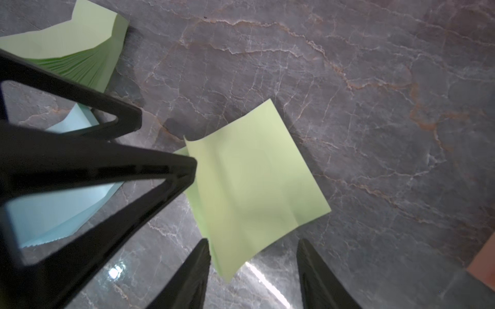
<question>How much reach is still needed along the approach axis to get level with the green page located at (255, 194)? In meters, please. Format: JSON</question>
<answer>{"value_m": 0.037}</answer>
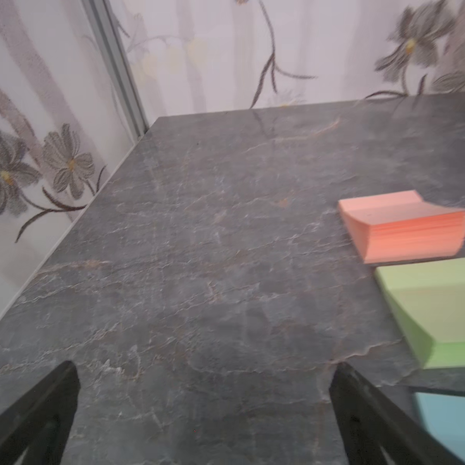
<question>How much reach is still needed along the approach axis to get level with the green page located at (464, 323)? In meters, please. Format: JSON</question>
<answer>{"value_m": 0.070}</answer>
